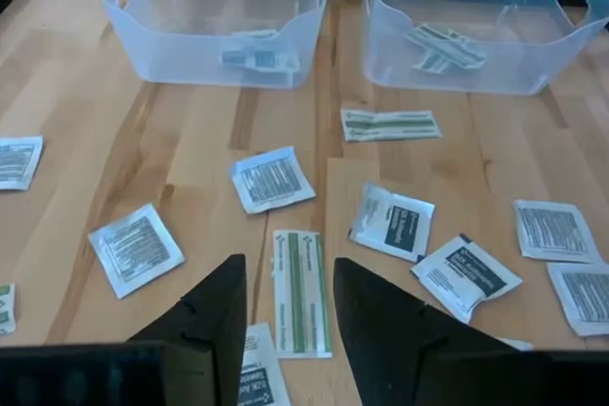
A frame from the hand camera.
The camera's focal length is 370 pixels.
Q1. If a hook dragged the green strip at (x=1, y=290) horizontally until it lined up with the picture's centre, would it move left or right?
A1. Right.

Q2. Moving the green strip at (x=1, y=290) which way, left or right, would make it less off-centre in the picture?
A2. Right.

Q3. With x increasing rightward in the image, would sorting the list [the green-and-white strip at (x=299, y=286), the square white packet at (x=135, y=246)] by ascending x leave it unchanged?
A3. No.

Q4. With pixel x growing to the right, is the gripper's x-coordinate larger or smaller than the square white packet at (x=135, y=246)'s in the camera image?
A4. Larger.

